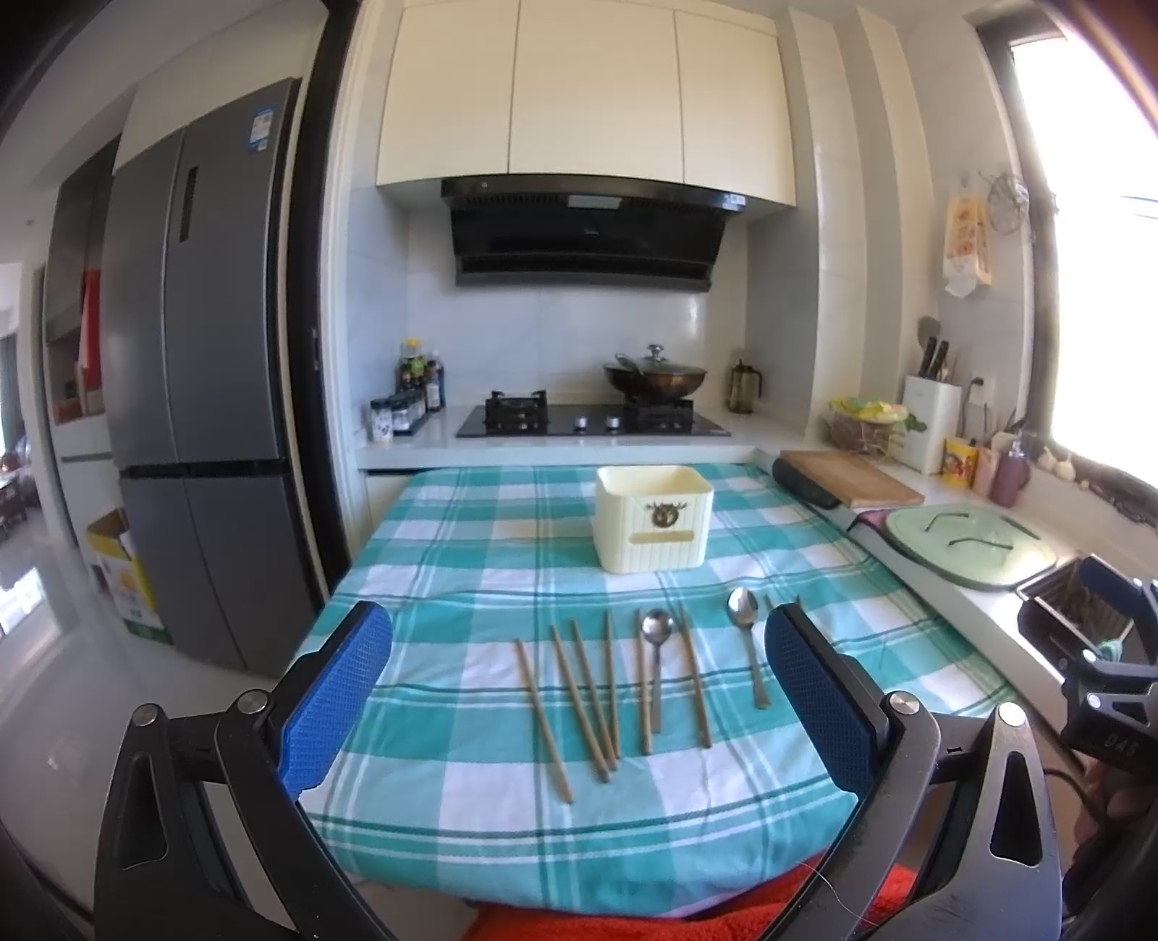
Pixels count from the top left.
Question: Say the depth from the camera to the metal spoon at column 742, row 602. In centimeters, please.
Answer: 53 cm.

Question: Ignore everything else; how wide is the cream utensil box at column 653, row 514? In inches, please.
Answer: 7 in.

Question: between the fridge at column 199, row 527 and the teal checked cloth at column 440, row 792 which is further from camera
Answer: The fridge.

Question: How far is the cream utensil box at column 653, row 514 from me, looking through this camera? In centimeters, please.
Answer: 61 cm.

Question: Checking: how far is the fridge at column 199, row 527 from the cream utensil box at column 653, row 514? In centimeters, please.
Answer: 128 cm.

